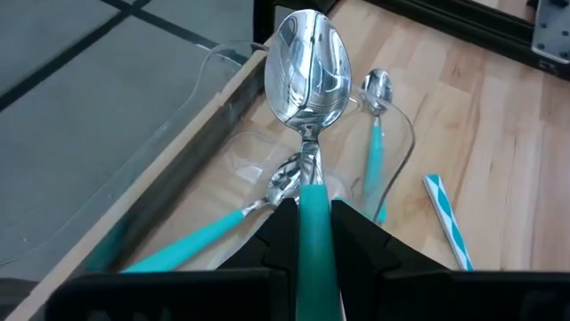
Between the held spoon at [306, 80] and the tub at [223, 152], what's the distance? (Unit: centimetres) About 19.9cm.
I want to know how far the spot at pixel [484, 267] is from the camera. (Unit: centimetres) About 26.6cm.
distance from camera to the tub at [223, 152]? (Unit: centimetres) About 30.0cm.
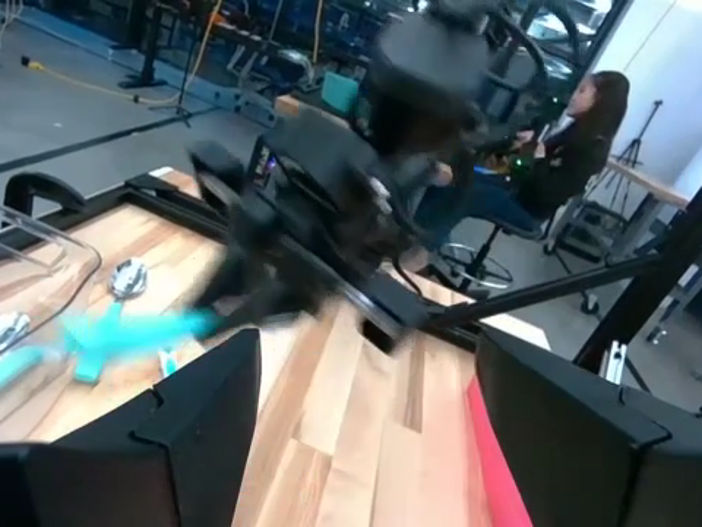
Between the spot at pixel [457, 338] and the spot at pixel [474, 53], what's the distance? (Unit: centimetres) About 50.3cm.
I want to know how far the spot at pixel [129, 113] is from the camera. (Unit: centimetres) About 355.0cm.
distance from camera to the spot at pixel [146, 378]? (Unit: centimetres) About 43.0cm.
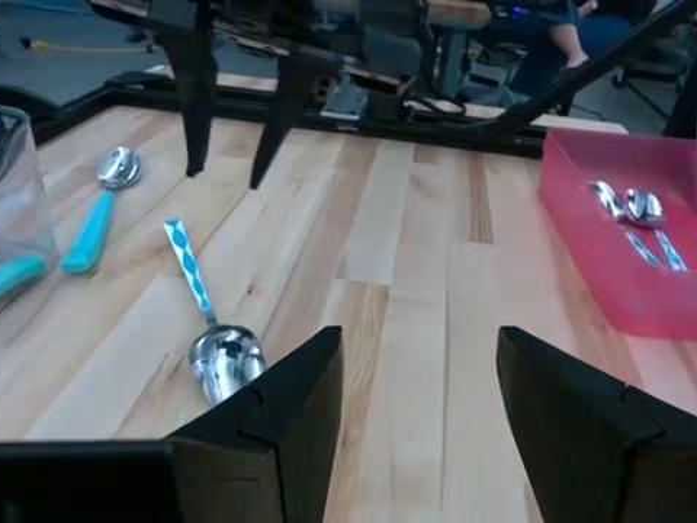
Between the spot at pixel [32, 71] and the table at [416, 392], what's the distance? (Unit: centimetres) About 387.1cm.
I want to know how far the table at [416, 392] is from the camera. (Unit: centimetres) About 28.5cm.
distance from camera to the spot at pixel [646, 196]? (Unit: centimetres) About 46.8cm.
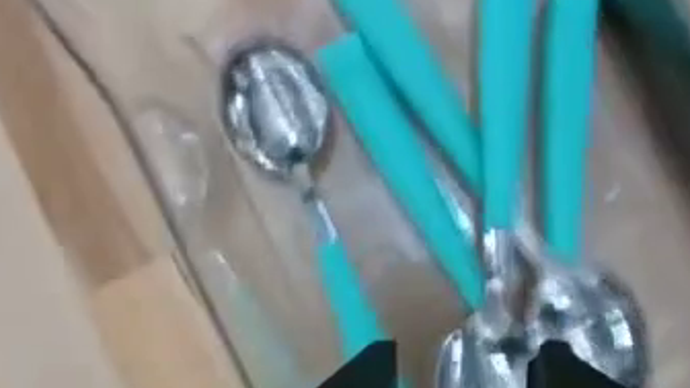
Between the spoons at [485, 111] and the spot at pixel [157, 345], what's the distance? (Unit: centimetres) About 14.6cm.
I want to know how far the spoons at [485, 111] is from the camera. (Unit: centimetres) About 22.9cm.
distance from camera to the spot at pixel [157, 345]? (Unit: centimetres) About 24.8cm.
